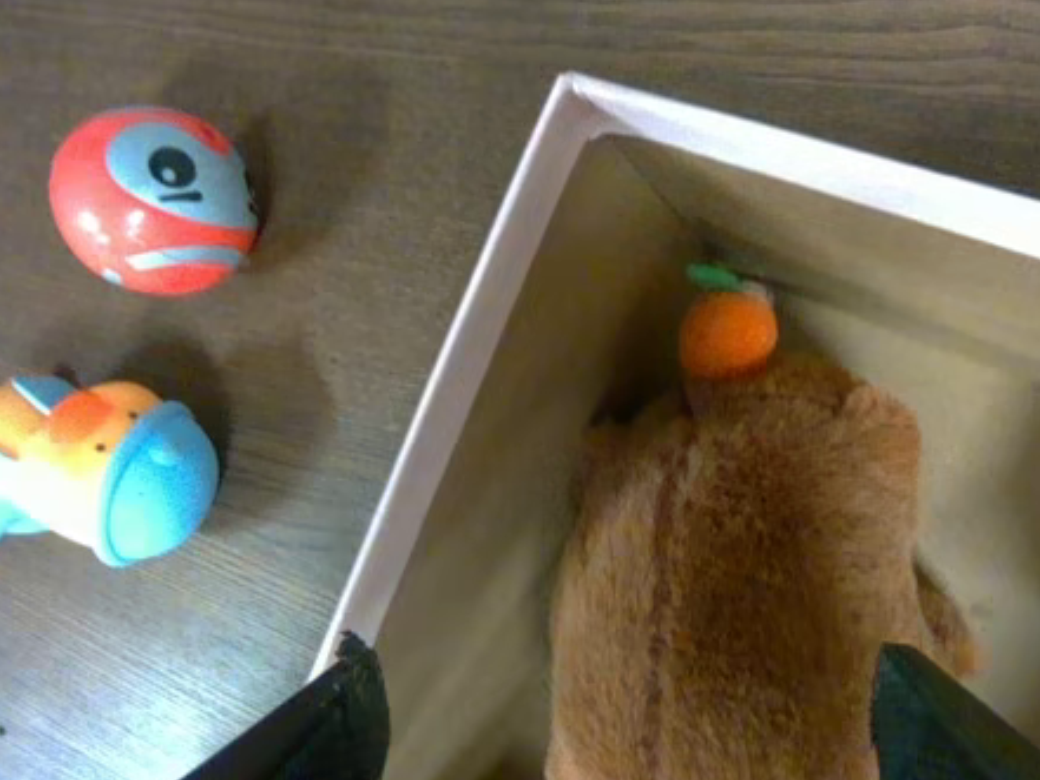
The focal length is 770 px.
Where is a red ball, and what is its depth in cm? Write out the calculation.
Pixel: (152, 194)
Edge pixels: (154, 109), (154, 293)
Size in the image = 293 − 109 = 184 px
True size ≈ 5.7 cm
Distance = focal length × true size / size in the image = 770 × 5.7 / 184 = 23.9 cm
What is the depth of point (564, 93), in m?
0.117
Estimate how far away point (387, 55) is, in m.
0.263
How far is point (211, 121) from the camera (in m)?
0.292
